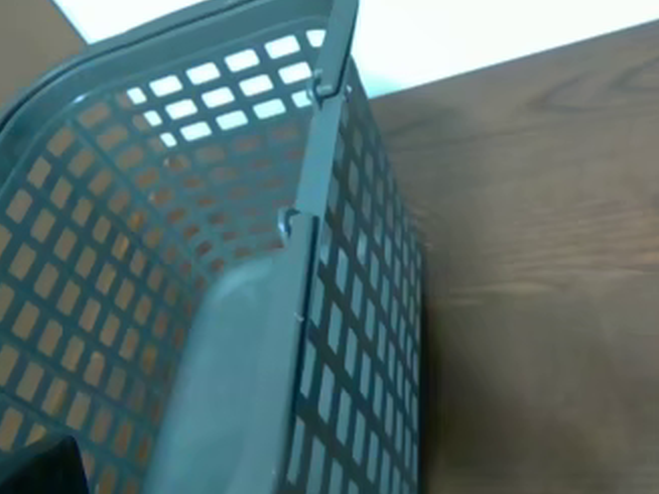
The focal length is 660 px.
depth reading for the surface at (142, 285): 0.616 meters
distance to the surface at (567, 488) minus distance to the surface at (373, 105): -0.400 meters
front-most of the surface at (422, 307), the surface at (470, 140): the surface at (422, 307)
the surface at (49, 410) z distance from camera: 0.487 meters
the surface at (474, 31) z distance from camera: 0.747 meters
